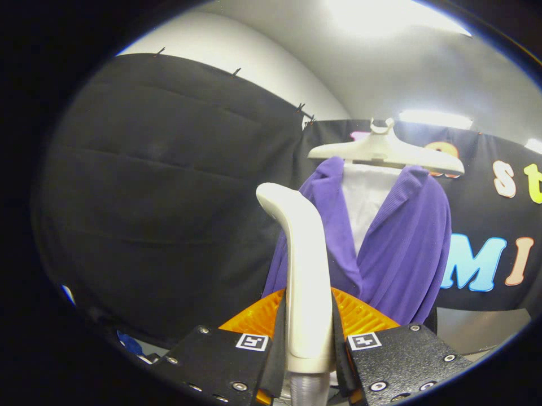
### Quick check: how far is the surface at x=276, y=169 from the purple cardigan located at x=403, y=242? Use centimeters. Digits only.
91

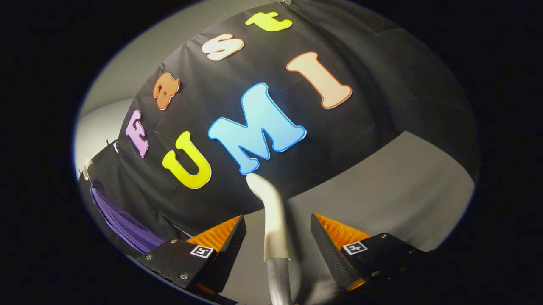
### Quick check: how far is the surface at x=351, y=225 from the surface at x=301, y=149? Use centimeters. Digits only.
42

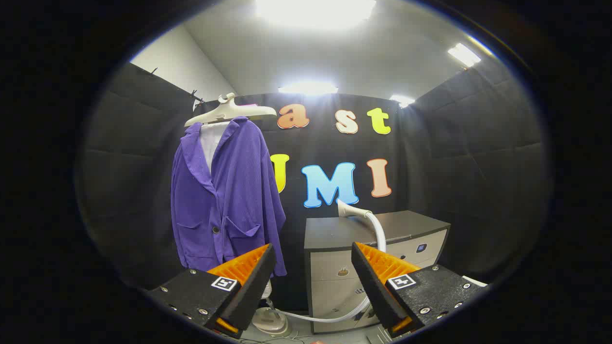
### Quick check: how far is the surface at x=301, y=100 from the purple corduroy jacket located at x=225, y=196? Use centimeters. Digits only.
100

